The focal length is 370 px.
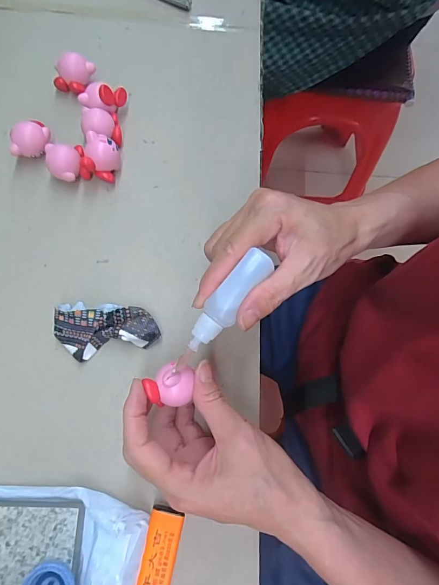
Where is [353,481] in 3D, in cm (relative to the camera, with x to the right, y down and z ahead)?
(13.1, 18.4, 35.9)

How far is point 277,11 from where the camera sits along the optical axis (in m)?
0.548

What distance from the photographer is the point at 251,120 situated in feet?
1.208

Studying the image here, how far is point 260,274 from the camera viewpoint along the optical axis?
0.755 feet

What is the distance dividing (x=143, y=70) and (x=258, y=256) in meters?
0.283

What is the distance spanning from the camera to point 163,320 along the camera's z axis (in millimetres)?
308

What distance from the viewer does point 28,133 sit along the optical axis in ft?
1.059

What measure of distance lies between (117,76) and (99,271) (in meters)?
0.213

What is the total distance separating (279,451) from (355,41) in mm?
617

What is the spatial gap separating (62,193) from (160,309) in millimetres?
141

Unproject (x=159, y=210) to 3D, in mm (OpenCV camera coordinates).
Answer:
(-55, -74, 334)

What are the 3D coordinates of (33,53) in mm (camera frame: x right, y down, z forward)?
(-190, -243, 378)

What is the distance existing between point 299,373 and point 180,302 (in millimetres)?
186

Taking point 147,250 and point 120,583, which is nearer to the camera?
point 120,583

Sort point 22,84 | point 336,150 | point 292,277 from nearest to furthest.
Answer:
1. point 292,277
2. point 22,84
3. point 336,150

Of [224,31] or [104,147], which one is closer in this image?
[104,147]

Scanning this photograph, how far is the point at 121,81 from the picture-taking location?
380mm

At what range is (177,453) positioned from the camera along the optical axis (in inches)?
9.90

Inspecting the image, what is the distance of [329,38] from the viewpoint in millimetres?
568

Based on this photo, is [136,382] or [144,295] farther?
[144,295]

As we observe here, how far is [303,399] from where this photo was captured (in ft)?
1.165

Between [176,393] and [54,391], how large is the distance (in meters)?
0.110

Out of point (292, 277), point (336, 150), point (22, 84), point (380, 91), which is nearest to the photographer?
point (292, 277)
